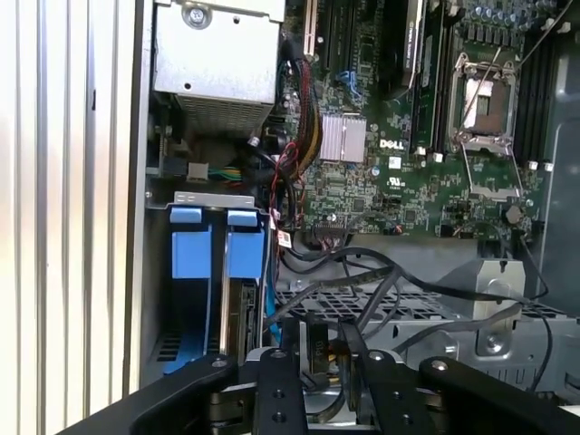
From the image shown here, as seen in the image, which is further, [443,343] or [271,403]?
[443,343]

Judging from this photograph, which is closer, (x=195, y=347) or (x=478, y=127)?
(x=195, y=347)

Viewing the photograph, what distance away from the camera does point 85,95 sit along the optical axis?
0.32 meters

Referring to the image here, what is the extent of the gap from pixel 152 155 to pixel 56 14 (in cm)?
21.7

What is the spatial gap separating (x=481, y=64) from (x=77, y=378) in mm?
510

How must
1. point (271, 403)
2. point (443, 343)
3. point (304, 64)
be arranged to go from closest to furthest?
point (271, 403), point (443, 343), point (304, 64)

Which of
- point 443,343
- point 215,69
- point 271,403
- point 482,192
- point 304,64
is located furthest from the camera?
point 482,192

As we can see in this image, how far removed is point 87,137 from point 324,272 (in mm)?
259

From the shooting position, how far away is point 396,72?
0.978 ft

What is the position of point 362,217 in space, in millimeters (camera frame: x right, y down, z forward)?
(73, -4, 363)

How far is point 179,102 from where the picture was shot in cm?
20.0

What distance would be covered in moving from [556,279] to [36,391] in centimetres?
53.9

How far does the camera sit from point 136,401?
90 mm

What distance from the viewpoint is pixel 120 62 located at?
324 millimetres

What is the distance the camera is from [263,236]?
0.21 meters

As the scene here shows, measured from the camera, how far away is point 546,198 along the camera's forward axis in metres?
0.41

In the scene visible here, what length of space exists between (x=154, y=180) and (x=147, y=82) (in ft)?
0.17

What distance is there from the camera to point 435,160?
356 mm

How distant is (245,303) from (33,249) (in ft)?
0.76

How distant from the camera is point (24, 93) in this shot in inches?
12.12

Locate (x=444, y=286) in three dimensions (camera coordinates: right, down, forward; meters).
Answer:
(0.146, 0.061, 0.337)

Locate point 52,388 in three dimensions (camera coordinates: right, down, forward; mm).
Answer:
(-221, 155, 330)

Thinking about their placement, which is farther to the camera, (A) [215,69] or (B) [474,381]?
(A) [215,69]
